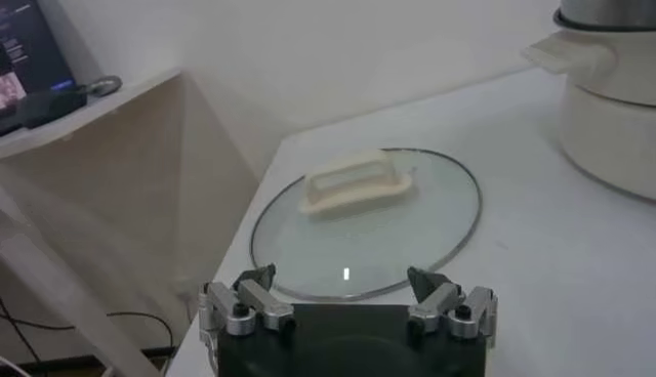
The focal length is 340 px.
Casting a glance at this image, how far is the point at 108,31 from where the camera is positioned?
0.681m

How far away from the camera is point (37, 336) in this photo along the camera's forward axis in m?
1.064

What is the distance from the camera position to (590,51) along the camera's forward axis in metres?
0.256

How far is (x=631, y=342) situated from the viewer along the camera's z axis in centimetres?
20.8

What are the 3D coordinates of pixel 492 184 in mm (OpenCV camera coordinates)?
(181, -10, 370)

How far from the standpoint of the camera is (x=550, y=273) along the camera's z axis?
26.1cm

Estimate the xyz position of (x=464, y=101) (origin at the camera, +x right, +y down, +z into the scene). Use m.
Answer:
(0.236, -0.159, 0.580)

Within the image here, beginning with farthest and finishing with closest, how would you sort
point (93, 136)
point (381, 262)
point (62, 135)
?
1. point (93, 136)
2. point (62, 135)
3. point (381, 262)

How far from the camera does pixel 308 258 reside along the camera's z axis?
368 millimetres

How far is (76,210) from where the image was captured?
956 mm

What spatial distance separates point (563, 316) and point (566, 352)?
0.085 feet

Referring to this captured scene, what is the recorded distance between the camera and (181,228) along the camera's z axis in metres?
0.936

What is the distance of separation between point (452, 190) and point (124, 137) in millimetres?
769

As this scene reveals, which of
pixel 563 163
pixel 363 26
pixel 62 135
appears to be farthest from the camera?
pixel 363 26

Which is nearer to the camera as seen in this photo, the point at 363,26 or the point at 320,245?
the point at 320,245

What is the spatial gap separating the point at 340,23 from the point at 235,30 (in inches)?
8.05

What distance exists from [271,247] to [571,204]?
1.032ft

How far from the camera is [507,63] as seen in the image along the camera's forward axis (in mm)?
609

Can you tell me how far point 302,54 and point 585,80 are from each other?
0.490 meters

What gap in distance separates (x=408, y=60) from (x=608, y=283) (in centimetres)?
50.5

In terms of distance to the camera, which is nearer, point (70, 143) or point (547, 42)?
point (547, 42)

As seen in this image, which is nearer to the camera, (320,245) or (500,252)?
(500,252)

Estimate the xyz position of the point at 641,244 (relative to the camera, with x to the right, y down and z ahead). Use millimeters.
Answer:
(237, 38, 254)
